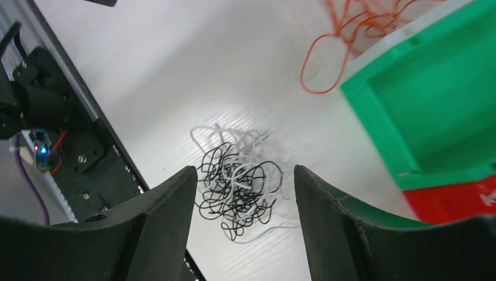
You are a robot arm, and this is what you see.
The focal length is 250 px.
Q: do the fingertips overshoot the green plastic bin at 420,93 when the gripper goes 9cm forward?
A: No
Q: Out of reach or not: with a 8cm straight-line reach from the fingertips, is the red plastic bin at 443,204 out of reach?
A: Yes
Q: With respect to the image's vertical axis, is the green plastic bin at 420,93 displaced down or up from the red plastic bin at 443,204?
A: Up
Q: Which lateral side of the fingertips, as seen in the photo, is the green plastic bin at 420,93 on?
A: Right
